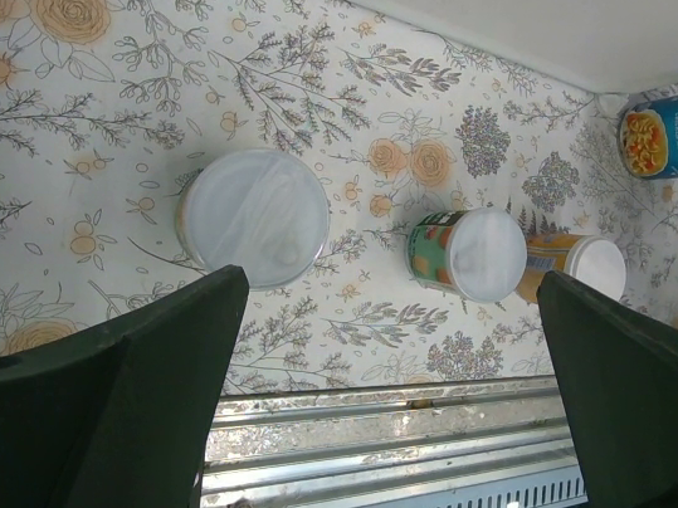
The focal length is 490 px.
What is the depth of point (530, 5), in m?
0.34
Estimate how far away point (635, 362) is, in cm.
9.1
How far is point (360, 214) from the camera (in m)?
0.37
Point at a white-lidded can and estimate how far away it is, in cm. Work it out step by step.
Position in the image: (254, 210)
Edge pixels: (187, 188), (324, 243)
Apparent size = sqrt((324 - 187)^2 + (243 - 188)^2) = 148 px
True size: about 7.6 cm
Distance = focal length * true size / apparent size = 490 * 7.6 / 148 = 25.2 cm
